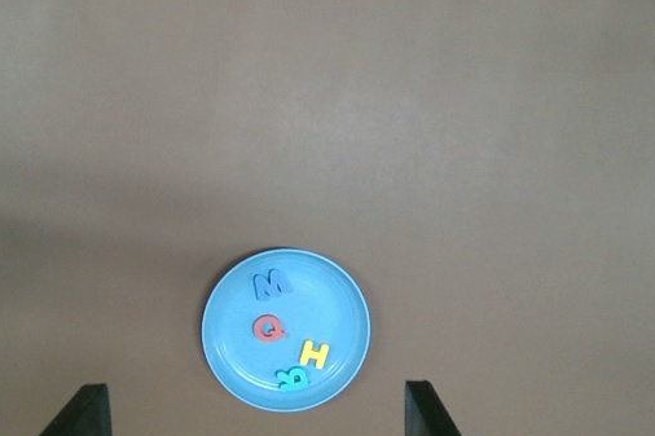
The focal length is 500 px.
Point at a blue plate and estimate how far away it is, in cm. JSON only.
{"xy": [224, 361], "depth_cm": 59.8}
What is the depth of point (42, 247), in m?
0.585
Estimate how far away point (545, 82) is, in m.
0.595
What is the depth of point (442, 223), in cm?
60.6
